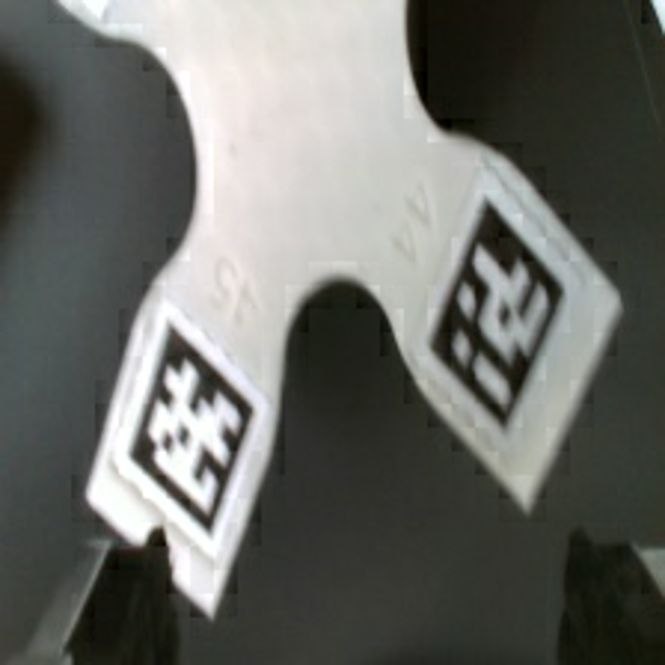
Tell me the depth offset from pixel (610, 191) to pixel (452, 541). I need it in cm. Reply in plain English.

The depth of pixel (452, 541) exceeds that of pixel (610, 191) by 2.0 cm.

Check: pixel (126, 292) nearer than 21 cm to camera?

Yes

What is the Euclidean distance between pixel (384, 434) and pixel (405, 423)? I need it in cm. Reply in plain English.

Pixel (384, 434) and pixel (405, 423) sit about 0.6 cm from each other.

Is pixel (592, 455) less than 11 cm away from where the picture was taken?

No

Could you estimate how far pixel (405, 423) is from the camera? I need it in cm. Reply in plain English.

The range from the camera to pixel (405, 423) is 13.9 cm.

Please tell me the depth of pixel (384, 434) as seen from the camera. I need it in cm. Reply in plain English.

The estimated depth of pixel (384, 434) from the camera is 14.0 cm.

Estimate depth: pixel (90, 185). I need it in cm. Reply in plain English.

The distance from the camera to pixel (90, 185) is 12.9 cm.

